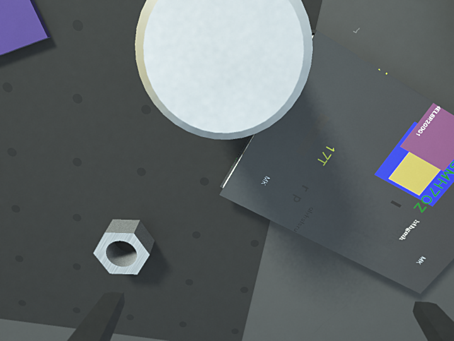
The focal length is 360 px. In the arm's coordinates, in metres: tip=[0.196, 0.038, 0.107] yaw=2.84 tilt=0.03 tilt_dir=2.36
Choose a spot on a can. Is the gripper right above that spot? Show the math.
Can: pixel (224, 62)
Going straight down, the gripper lands at: (248, 154)
Error right in the picture ≈ -0.016 m
Error up in the picture ≈ 0.074 m
Picture right, in the arm's axes = (cos(yaw), sin(yaw)) = (cos(2.84), sin(2.84)) = (-0.955, 0.297)
Picture up, in the arm's axes = (-sin(yaw), cos(yaw)) = (-0.297, -0.955)
Move = error right × picture right + error up × picture up = -0.016 × (-0.955, 0.297) + 0.074 × (-0.297, -0.955) = (-0.007, -0.075) m
New position = tip + move = (0.196, 0.038) + (-0.007, -0.075) = (0.189, -0.037) m
Distance to move = √((-0.007)² + (-0.075)²) = 0.075 m
Lined up (within 0.02 m)? 0.075 ≥ 0.02, so no
